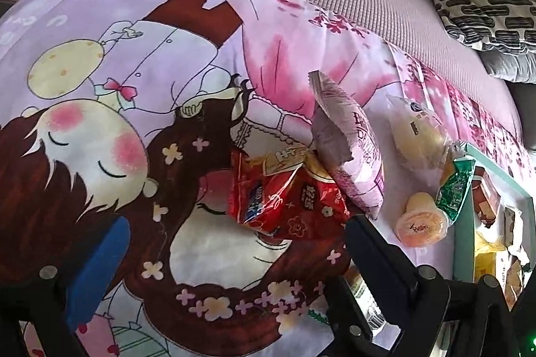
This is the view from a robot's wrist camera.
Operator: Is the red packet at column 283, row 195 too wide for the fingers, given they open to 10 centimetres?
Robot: no
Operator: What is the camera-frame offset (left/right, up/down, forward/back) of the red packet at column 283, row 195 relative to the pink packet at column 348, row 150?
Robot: left: 3.2 centimetres, down: 2.3 centimetres, forward: 0.7 centimetres
